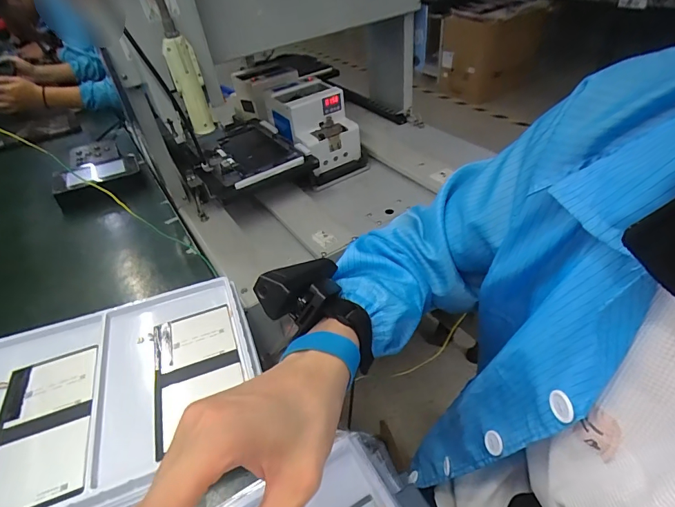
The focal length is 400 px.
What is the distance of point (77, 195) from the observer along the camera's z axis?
2.661 feet

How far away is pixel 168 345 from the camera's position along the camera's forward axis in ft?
1.540

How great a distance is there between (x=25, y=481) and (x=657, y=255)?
50.6 centimetres

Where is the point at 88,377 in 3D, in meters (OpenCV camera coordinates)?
(-0.278, 0.139, 0.444)

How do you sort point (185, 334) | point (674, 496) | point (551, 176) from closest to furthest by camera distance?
point (674, 496) → point (551, 176) → point (185, 334)

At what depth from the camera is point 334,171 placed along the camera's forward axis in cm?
84.9

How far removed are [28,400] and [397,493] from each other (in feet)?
1.296

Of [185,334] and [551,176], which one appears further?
[185,334]

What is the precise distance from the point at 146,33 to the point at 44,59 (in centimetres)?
215.6

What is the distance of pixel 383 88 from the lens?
1.105 m

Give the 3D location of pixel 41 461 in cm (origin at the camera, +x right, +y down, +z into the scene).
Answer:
(-27.9, 19.6, 37.3)

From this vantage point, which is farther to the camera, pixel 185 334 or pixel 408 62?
pixel 408 62

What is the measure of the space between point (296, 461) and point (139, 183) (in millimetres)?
805

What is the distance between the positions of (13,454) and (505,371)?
0.460 metres

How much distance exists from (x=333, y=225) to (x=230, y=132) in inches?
15.16

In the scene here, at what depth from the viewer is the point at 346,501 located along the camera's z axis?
1.114ft

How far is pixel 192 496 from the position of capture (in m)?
0.179

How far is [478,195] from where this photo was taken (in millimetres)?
338

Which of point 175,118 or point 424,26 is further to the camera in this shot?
point 424,26

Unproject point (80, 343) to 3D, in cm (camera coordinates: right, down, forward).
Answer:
(-31.5, 11.0, 48.6)

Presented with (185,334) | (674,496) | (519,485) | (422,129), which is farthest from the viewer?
(422,129)

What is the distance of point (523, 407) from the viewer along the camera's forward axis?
303 mm

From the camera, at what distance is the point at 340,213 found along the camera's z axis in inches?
30.62
